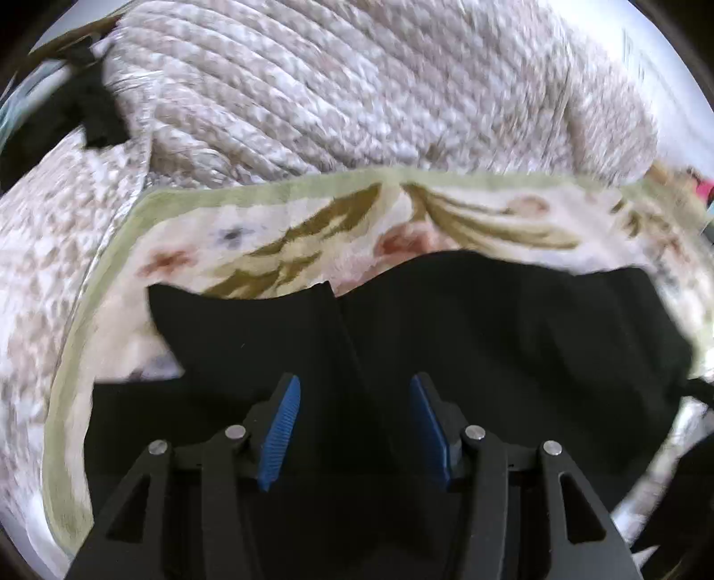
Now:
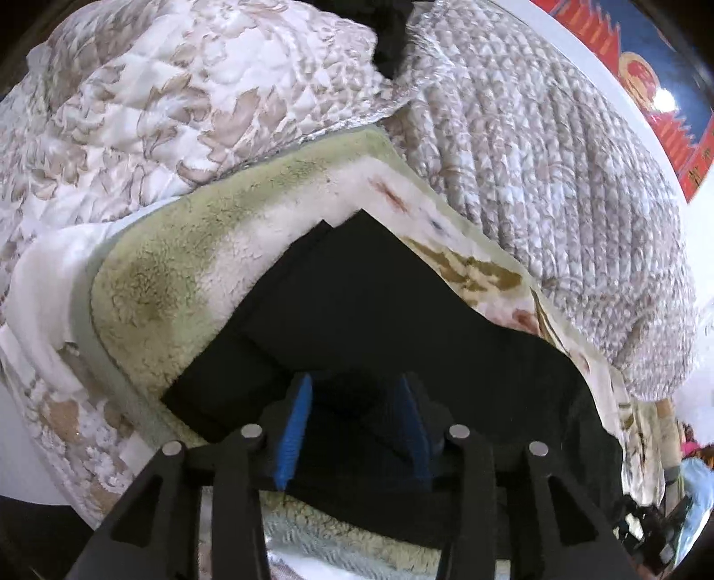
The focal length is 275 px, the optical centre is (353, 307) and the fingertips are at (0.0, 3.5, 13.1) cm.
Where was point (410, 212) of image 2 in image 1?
[193, 256]
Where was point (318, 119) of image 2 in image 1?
[78, 265]
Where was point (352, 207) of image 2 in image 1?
[122, 332]
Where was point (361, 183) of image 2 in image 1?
[128, 289]
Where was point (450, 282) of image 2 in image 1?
[260, 294]
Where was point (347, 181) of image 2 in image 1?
[113, 306]
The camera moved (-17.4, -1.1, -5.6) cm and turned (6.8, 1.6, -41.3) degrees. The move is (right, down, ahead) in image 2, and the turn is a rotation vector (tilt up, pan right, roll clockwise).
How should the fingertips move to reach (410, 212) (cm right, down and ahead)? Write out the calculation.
Match in image 1: (193, 256)
Lens distortion: too large to triangulate
Depth by eye: about 30.5 cm
Right of the camera: about 6.7 cm
Down from the camera: about -11.2 cm
Offset = (right, down, depth) - fingertips = (6.7, -11.2, 30.5) - (0.0, 3.5, 13.1) = (6.7, -14.7, 17.4) cm
Is that point where the fingertips would close? no
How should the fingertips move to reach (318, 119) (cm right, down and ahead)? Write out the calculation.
Match in image 1: (78, 265)
Lens distortion: too large to triangulate
Depth by eye: about 24.8 cm
Right of the camera: about -3.7 cm
Down from the camera: about -20.4 cm
Offset = (right, down, depth) - fingertips = (-3.7, -20.4, 24.8) - (0.0, 3.5, 13.1) = (-3.7, -23.9, 11.7) cm
Is that point where the fingertips would close? no
